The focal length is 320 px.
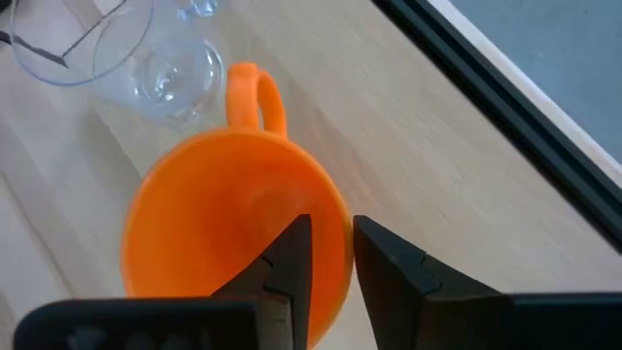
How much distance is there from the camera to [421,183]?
19.0 centimetres

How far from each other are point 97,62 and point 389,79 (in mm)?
214

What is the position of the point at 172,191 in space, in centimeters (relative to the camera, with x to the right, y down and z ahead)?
(-5.3, 0.7, 12.2)

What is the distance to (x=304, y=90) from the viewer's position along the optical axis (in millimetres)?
207

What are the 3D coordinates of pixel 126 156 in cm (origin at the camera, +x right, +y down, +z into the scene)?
(-15.9, -1.5, 27.4)

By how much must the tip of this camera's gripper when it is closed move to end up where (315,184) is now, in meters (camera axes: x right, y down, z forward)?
(-0.008, -0.015, 0.006)

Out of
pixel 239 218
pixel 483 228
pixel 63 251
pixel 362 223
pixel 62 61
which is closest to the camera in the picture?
pixel 362 223

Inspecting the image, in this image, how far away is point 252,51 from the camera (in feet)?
0.709

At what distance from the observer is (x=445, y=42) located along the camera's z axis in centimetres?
22.4

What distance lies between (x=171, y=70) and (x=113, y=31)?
60 millimetres

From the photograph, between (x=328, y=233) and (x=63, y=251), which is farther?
(x=63, y=251)

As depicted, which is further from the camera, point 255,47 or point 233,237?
point 255,47

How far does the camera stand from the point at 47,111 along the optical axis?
29.2 cm

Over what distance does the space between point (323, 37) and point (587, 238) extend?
196 millimetres

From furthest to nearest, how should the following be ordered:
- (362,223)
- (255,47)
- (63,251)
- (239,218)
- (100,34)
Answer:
(63,251) > (100,34) > (255,47) > (239,218) > (362,223)

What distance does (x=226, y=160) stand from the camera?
12.4 cm

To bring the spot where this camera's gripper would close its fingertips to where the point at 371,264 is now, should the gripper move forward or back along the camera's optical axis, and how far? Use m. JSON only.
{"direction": "back", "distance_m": 0.022}

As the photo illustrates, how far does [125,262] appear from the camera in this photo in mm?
114

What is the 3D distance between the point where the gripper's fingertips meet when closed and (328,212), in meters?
0.008

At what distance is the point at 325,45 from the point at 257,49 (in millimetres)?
47

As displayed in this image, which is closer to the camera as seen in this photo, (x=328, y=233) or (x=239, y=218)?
(x=328, y=233)

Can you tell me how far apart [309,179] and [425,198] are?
0.326 feet

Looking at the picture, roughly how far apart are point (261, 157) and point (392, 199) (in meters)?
0.099

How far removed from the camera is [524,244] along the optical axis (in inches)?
7.01

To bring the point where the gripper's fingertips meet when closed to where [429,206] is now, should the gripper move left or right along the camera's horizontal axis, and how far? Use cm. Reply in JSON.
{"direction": "right", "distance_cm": 6.0}

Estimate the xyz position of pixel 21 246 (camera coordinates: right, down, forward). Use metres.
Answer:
(-0.257, 0.065, 0.281)

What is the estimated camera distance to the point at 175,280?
124mm
